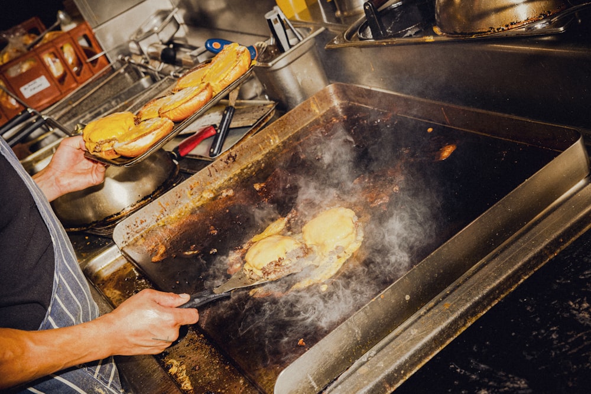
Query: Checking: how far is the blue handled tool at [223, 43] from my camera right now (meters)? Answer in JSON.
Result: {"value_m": 1.375}
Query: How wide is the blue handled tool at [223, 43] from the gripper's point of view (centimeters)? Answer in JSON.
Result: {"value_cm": 4.1}
